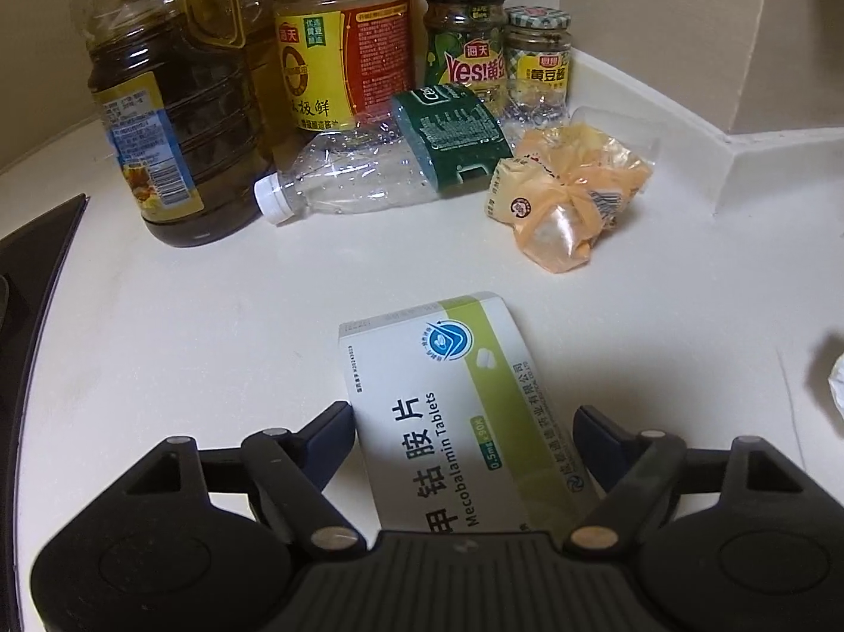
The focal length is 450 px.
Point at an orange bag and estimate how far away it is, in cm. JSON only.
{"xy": [566, 207], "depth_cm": 22.7}
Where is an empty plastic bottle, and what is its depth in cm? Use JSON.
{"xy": [358, 177], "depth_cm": 27.4}
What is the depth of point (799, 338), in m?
0.210
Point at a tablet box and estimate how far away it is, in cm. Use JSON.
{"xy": [453, 403], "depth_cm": 15.1}
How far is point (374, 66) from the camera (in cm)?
29.0
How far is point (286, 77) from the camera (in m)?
0.295
